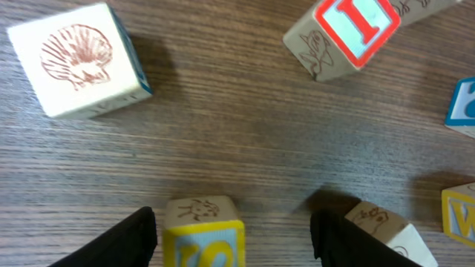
The gripper backs away from the yellow cube at (459, 195) by moving to the left.
Direction to move the gripper sideways, toward the small wooden cube at (203, 227): left.
the depth move for the yellow cube at (459, 195) to reach the small wooden cube at (203, 227), relative to the camera, is closer
